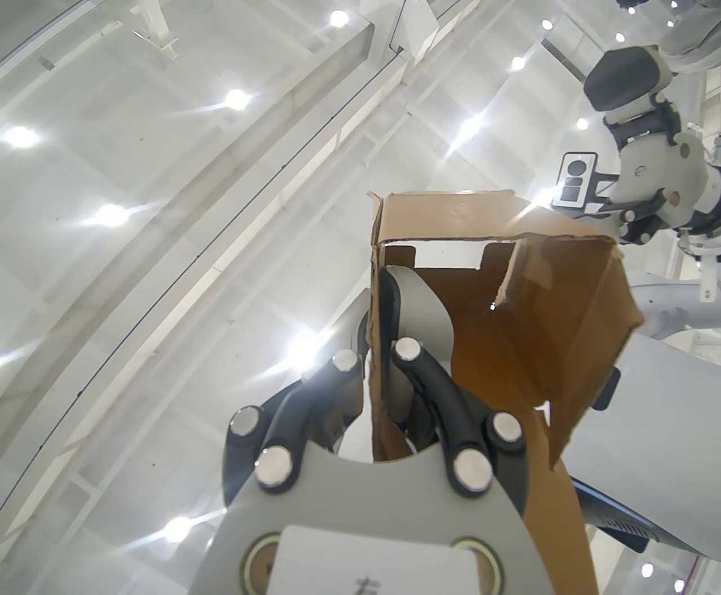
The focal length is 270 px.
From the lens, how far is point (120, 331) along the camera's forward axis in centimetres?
351.4

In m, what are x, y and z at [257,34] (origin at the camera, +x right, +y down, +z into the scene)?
(-1.626, -3.698, 3.651)

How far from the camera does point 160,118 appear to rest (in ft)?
10.891

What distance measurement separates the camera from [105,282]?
11.252 ft

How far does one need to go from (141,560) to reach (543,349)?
5.714 meters

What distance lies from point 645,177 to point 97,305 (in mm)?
5088

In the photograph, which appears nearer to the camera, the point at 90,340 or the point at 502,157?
the point at 90,340

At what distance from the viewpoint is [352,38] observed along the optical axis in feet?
13.849

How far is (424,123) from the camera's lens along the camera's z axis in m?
4.465

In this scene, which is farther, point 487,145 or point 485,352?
point 487,145

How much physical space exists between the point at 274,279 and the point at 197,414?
2262 mm

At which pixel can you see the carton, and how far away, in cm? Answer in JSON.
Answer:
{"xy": [535, 338], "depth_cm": 16.0}

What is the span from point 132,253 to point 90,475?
3.218 m

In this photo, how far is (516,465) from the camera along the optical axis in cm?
6.4

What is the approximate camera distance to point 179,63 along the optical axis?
10.690 ft

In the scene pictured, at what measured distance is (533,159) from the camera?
4.270 m

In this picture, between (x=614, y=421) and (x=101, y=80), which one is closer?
(x=614, y=421)

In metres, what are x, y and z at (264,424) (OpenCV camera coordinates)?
(-0.028, 0.037, 0.073)
